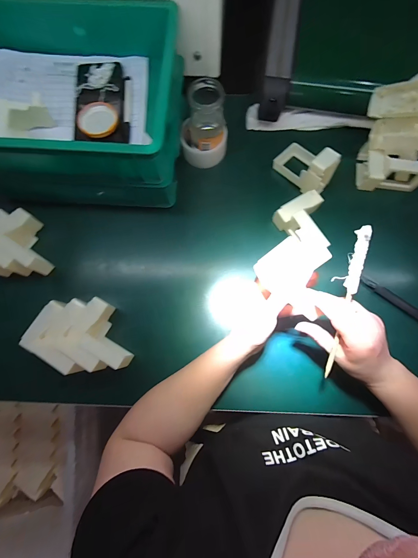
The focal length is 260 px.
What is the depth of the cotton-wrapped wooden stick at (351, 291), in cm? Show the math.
Edge pixels: (364, 226), (324, 378)
True size ≈ 19.1 cm
Size in the image = √((364 − 324)² + (378 − 226)²) = 157 px
Distance from the camera = focal length × true size / size in the image = 260 × 19.1 / 157 = 31.6 cm
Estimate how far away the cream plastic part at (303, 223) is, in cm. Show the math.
Edge pixels: (314, 189), (314, 245)
True size ≈ 9.4 cm
Size in the image = 245 − 189 = 56 px
Distance from the camera = focal length × true size / size in the image = 260 × 9.4 / 56 = 43.6 cm
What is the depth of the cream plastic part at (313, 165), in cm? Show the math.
Edge pixels: (272, 163), (339, 162)
True size ≈ 11.9 cm
Size in the image = √((339 − 272)² + (163 − 162)²) = 67 px
Distance from the camera = focal length × true size / size in the image = 260 × 11.9 / 67 = 46.2 cm
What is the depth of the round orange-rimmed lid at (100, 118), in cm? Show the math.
Edge pixels: (76, 120), (118, 120)
True size ≈ 6.6 cm
Size in the image = 118 − 76 = 42 px
Distance from the camera = focal length × true size / size in the image = 260 × 6.6 / 42 = 40.9 cm
